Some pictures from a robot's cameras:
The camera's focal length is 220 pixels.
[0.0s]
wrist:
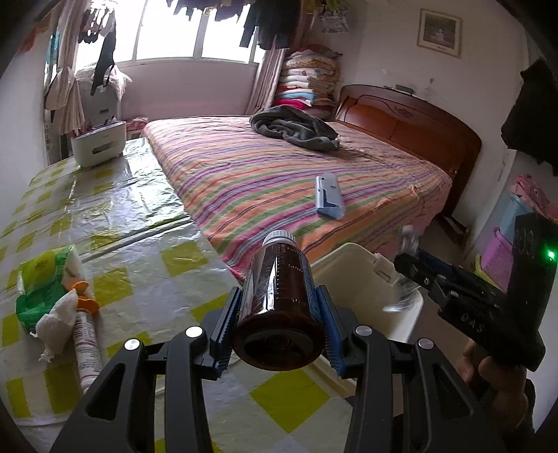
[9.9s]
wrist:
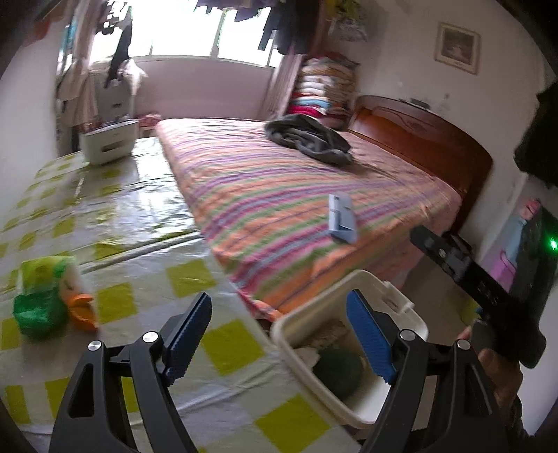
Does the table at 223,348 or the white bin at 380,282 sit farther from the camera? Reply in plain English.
In this photo, of the table at 223,348 and the white bin at 380,282, the more distant one is the white bin.
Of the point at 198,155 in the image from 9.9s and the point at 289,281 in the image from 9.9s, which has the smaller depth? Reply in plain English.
In the depth comparison of the point at 198,155 in the image from 9.9s and the point at 289,281 in the image from 9.9s, the closer one is the point at 289,281 in the image from 9.9s.
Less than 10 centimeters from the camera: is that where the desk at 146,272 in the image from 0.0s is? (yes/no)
no
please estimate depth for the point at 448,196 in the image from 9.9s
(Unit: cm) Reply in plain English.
The point at 448,196 in the image from 9.9s lies at roughly 116.9 centimeters from the camera.
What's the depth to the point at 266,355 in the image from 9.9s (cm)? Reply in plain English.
The camera sees the point at 266,355 in the image from 9.9s at a depth of 20.5 centimeters.
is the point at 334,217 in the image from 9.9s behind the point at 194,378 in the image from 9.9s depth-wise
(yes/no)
yes
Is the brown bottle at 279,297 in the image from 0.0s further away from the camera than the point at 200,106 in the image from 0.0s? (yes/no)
no
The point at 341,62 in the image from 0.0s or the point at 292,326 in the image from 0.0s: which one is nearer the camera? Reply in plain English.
Looking at the point at 341,62 in the image from 0.0s and the point at 292,326 in the image from 0.0s, what sits nearer the lens is the point at 292,326 in the image from 0.0s.
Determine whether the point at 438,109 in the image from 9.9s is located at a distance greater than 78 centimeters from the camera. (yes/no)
yes
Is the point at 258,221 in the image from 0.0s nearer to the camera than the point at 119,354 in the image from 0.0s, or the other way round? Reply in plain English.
Of the point at 119,354 in the image from 0.0s and the point at 258,221 in the image from 0.0s, nearest the camera position is the point at 119,354 in the image from 0.0s.
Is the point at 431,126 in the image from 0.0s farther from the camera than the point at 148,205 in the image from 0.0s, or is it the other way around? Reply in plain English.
Of the pair the point at 431,126 in the image from 0.0s and the point at 148,205 in the image from 0.0s, the one farther out is the point at 431,126 in the image from 0.0s.
